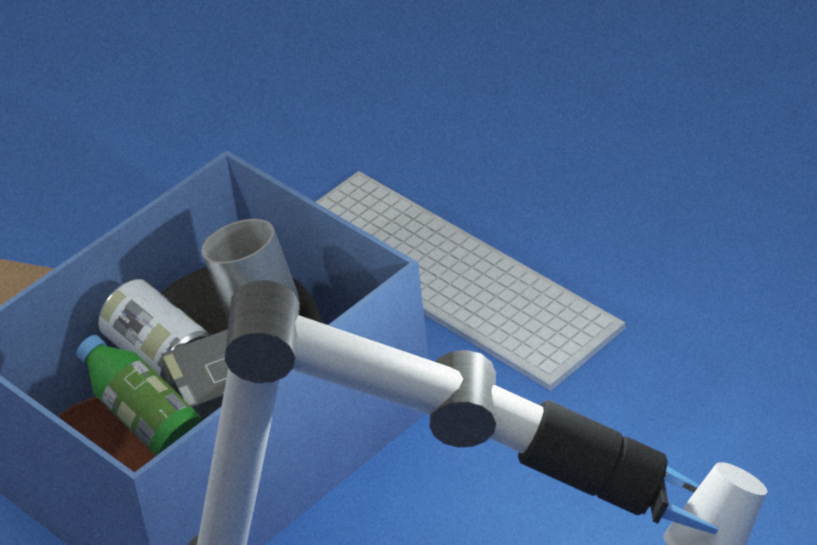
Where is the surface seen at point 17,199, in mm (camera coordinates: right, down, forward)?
(-496, -92, 2852)

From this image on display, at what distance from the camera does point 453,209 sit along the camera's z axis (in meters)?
2.77

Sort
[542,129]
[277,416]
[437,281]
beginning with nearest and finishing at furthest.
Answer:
1. [277,416]
2. [437,281]
3. [542,129]

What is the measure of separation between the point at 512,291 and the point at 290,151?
1.345 ft

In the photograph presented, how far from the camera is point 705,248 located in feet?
8.79

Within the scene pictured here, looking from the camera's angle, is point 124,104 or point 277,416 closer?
point 277,416

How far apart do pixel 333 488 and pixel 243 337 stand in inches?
23.04

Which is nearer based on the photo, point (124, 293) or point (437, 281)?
point (124, 293)

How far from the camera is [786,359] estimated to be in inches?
99.65

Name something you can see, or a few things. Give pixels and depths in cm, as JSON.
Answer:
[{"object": "bottle", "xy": [137, 394], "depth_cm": 227.3}, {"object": "mug", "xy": [244, 258], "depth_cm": 236.8}]

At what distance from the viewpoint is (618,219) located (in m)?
2.73

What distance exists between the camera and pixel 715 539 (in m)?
2.05

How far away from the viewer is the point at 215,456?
79.59 inches

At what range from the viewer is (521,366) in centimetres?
254.0

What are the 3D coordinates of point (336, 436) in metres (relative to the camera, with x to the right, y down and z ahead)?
(-0.077, 0.175, 2.403)

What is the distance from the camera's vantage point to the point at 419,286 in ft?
7.86

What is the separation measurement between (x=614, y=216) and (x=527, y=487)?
45.0cm

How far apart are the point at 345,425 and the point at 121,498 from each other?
0.946 feet
